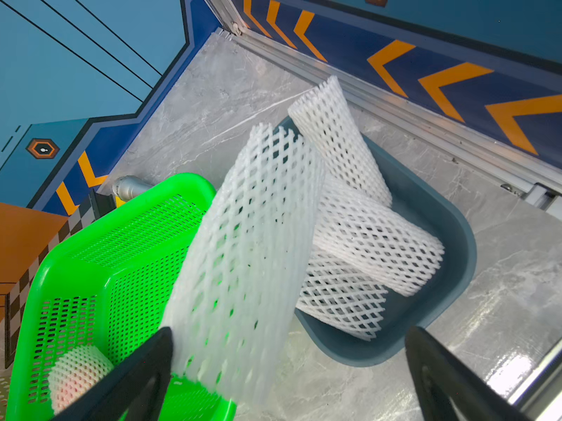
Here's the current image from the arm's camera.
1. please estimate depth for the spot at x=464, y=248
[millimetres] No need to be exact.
Approx. 186 millimeters.
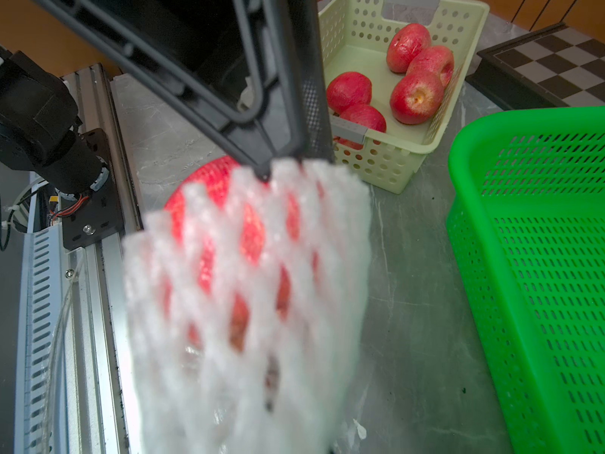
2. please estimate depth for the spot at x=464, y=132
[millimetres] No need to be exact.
Approx. 236 millimeters.
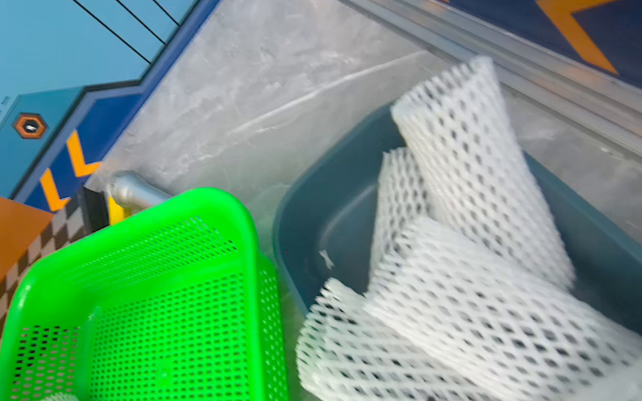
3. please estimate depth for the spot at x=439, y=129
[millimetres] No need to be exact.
Approx. 201 millimeters.
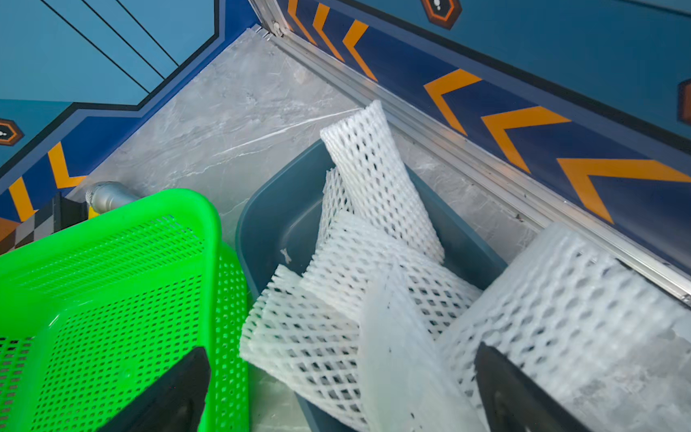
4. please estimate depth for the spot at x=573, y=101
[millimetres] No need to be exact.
Approx. 206 millimeters.
